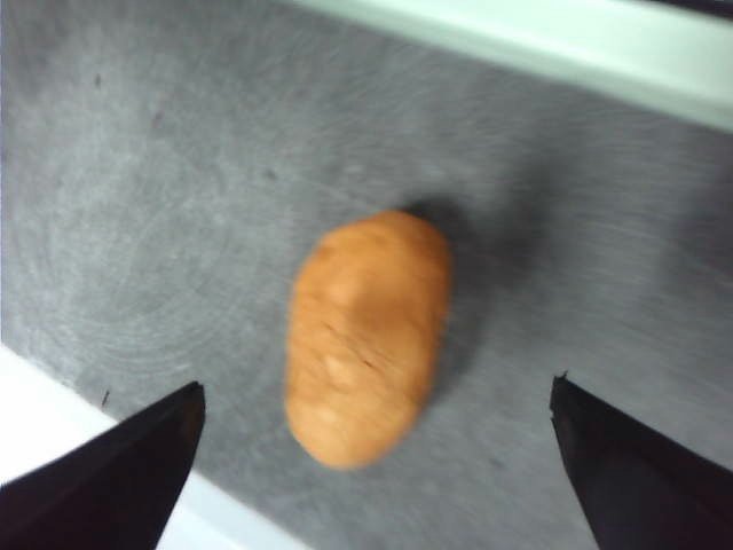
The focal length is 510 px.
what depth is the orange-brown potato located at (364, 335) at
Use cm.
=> Depth: 16.3 cm.
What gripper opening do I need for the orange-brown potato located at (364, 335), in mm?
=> Looks like 51 mm.
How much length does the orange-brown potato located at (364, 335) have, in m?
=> 0.088 m.
